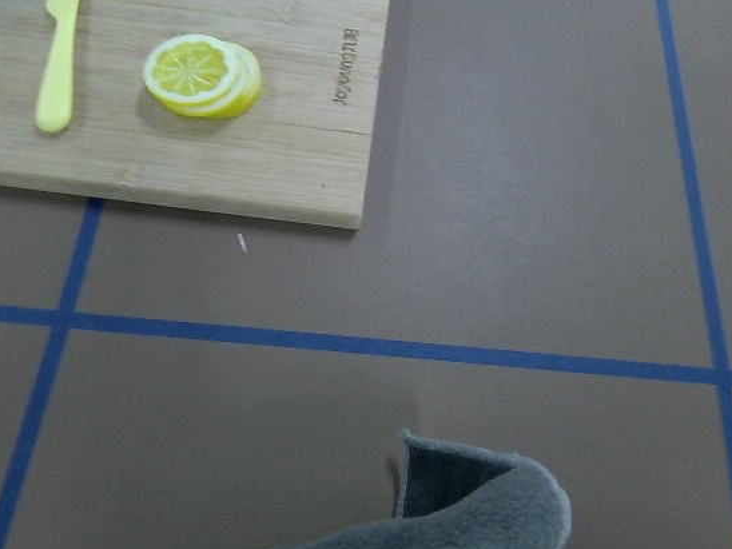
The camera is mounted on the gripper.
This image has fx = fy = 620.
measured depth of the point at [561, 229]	407mm.
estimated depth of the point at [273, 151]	396mm.
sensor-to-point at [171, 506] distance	317mm.
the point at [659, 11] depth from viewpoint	501mm.
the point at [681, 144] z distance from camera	444mm.
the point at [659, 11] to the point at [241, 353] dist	427mm.
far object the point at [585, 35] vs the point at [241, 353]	The point at [585, 35].
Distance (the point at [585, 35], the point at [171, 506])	441mm.
